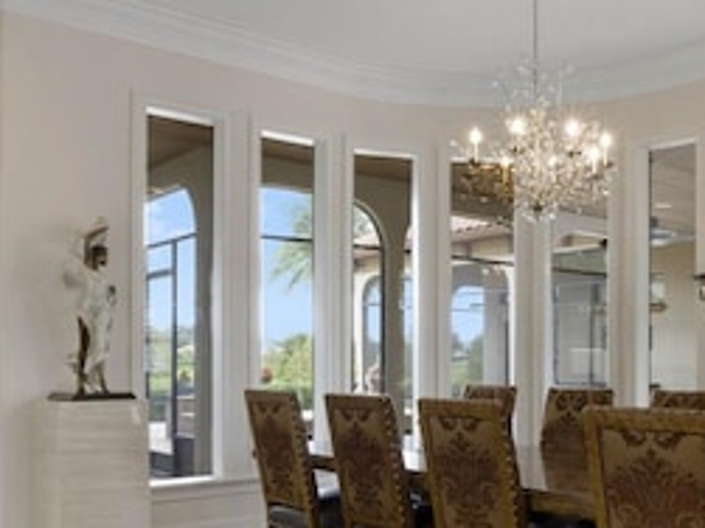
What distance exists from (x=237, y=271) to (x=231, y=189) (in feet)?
1.78

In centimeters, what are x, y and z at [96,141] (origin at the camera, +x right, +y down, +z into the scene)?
(-145, -69, 588)

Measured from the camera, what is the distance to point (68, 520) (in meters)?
5.08

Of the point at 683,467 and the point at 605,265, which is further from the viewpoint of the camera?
the point at 605,265

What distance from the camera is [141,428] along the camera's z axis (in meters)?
5.37

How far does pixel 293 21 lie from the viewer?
6.16 meters

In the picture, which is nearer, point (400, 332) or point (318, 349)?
point (318, 349)

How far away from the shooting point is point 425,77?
23.1ft

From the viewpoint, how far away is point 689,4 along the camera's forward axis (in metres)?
5.35

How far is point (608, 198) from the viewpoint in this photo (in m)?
6.67

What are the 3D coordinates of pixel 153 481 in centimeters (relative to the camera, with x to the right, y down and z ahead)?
(-125, 143, 609)

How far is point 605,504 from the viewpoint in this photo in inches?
108

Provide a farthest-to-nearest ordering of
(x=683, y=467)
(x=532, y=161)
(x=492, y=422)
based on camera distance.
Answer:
(x=532, y=161) > (x=492, y=422) > (x=683, y=467)

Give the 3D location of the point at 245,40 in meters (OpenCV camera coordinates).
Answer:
(-0.65, -1.45, 6.45)

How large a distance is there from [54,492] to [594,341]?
389 cm

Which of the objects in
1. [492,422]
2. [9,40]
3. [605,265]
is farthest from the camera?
[605,265]

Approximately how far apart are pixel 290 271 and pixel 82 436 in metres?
2.16

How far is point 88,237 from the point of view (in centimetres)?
552

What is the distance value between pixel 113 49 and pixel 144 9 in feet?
1.00

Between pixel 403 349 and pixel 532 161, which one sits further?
pixel 403 349

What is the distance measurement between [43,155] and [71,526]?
6.90 feet

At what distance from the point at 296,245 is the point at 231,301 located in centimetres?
92

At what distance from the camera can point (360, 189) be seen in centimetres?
807
